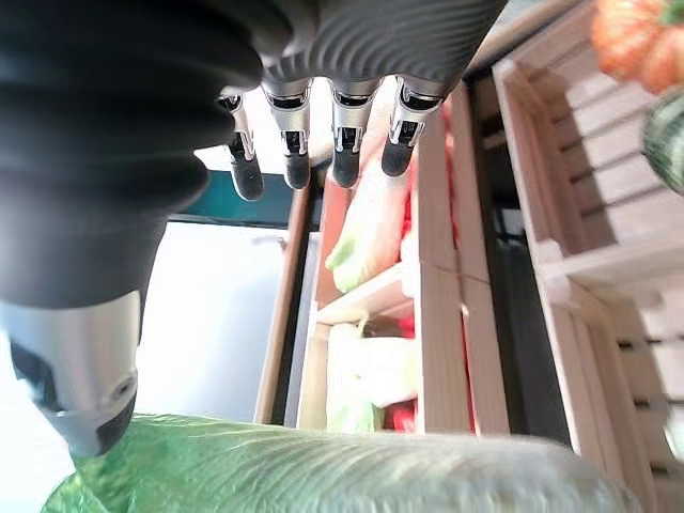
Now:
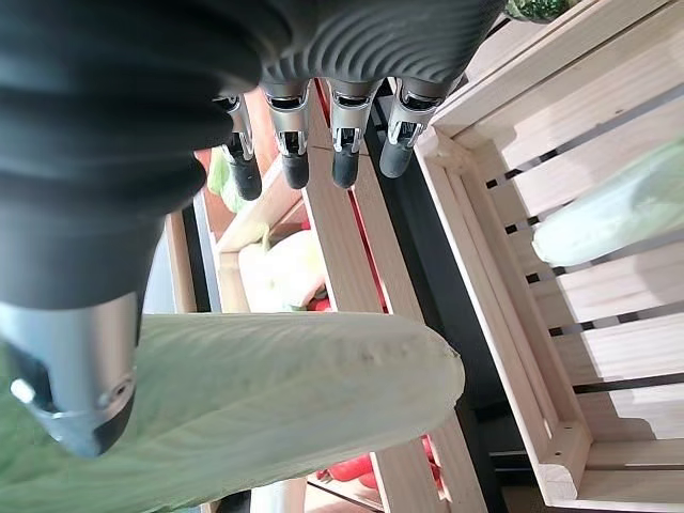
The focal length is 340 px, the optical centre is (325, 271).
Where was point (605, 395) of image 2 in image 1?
out of view
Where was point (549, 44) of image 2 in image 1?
out of view
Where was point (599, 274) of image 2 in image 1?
out of view
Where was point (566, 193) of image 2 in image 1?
out of view
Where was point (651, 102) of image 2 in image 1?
out of view
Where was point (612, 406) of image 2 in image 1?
out of view
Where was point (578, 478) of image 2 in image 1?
out of view
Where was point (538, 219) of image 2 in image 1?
[674, 401]
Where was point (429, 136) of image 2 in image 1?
[558, 282]
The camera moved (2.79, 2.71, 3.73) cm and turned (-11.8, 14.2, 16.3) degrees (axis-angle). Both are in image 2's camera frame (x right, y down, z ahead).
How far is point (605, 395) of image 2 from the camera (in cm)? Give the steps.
Same point in image 1: out of view, so can't triangulate
Estimated depth ≈ 43.7 cm
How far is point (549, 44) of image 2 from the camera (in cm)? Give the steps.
Same point in image 1: out of view, so can't triangulate
Estimated depth ≈ 35.7 cm
